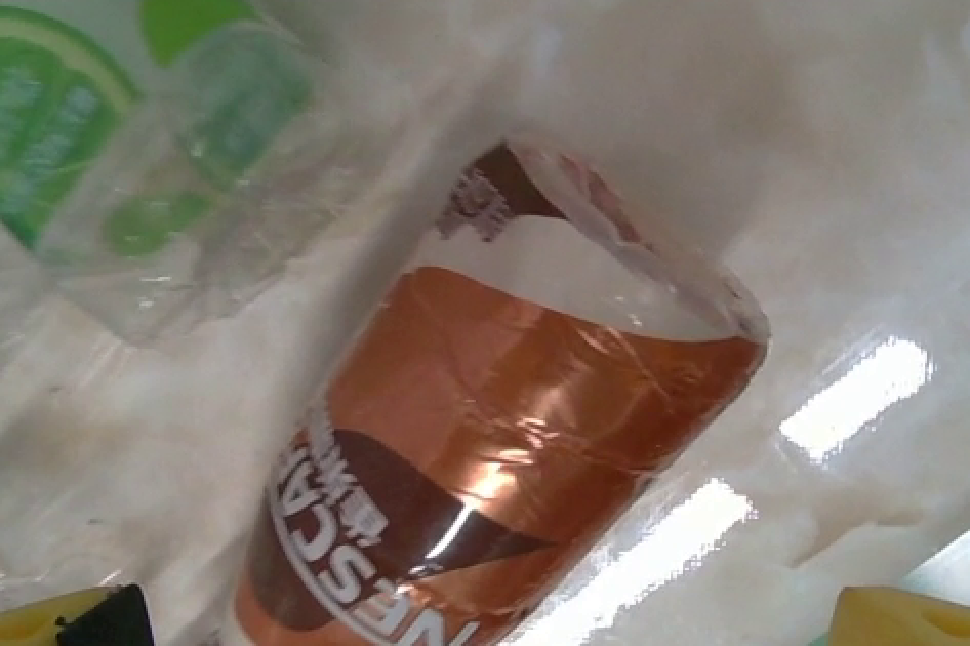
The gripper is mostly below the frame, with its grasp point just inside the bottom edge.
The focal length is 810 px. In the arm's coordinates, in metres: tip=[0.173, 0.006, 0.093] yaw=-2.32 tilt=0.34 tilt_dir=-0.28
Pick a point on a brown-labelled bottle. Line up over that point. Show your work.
Brown-labelled bottle: pixel (485, 519)
Going straight down, the gripper lands at: (516, 536)
Gap right in the picture ≈ -0.005 m
Gap up in the picture ≈ 0.002 m
Picture right, in the arm's axes = (cos(yaw), sin(yaw)) = (cos(-2.32), sin(-2.32)) = (-0.681, -0.732)
Picture up, in the arm's axes = (-sin(yaw), cos(yaw)) = (0.732, -0.681)
Move = gap right * picture right + gap up * picture up = -0.005 * (-0.681, -0.732) + 0.002 * (0.732, -0.681) = (0.005, 0.002) m
Target = tip + move = (0.173, 0.006) + (0.005, 0.002) = (0.178, 0.008) m
Length of the move = sqrt(0.005^2 + 0.002^2) = 0.005 m
Already lined up (within 0.02 m)? 0.005 < 0.02, so yes
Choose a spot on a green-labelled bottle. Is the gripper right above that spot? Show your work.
Green-labelled bottle: pixel (54, 89)
Going straight down, the gripper lands at: (516, 536)
Gap right in the picture ≈ -0.071 m
Gap up in the picture ≈ 0.066 m
Picture right, in the arm's axes = (cos(yaw), sin(yaw)) = (cos(-2.32), sin(-2.32)) = (-0.681, -0.732)
Picture up, in the arm's axes = (-sin(yaw), cos(yaw)) = (0.732, -0.681)
Move = gap right * picture right + gap up * picture up = -0.071 * (-0.681, -0.732) + 0.066 * (0.732, -0.681) = (0.097, 0.007) m
Target = tip + move = (0.173, 0.006) + (0.097, 0.007) = (0.270, 0.013) m
Length of the move = sqrt(0.097^2 + 0.007^2) = 0.097 m
Lined up (within 0.02 m)? 0.097 >= 0.02, so no
